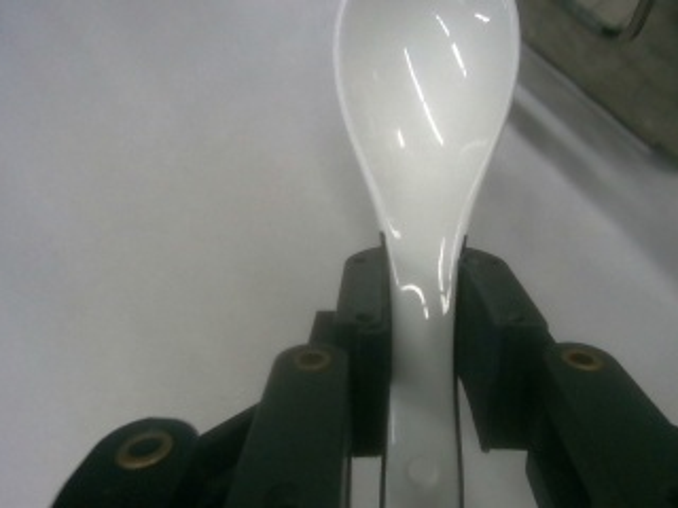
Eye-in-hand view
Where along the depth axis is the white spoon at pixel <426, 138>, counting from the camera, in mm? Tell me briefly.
89mm or so.
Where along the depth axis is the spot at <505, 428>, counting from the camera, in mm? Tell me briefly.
67mm or so.
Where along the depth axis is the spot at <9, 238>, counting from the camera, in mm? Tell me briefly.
208mm or so.
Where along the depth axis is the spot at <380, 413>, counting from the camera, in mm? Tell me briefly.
69mm or so.
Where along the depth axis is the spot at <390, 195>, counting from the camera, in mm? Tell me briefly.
90mm or so.
